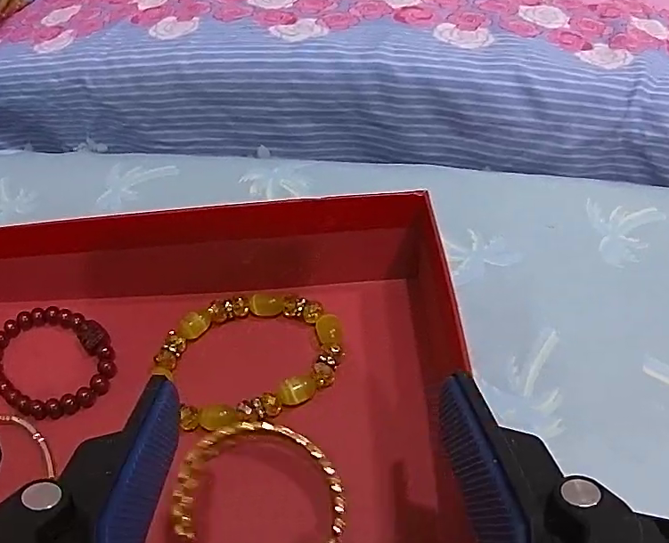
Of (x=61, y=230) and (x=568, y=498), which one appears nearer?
(x=568, y=498)

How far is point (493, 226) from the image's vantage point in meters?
0.253

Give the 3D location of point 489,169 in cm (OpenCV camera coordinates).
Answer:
(9.1, -5.9, 31.0)

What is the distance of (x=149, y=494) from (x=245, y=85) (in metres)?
0.276

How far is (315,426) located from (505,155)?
196 mm

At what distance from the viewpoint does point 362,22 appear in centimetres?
33.3

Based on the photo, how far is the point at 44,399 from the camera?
0.668ft

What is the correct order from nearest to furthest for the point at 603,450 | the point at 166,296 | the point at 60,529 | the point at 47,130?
the point at 60,529 → the point at 603,450 → the point at 166,296 → the point at 47,130

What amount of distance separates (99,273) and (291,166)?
12.2 centimetres

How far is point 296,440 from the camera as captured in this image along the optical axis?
188mm

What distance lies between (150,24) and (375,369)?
300 millimetres

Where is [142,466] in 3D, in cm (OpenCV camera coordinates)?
(-3.4, 3.5, 9.0)

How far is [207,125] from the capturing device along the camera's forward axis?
1.099 feet

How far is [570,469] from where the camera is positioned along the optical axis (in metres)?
0.174

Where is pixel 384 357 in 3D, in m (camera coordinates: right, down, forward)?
(0.019, 0.033, 0.211)

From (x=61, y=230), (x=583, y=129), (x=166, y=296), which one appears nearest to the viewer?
(x=61, y=230)

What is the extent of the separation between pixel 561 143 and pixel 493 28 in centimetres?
9.2

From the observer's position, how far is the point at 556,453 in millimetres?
179

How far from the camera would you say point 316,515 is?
171mm

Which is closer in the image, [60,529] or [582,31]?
[60,529]

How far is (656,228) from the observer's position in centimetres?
24.5

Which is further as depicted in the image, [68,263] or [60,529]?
[68,263]

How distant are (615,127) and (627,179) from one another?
0.032 meters
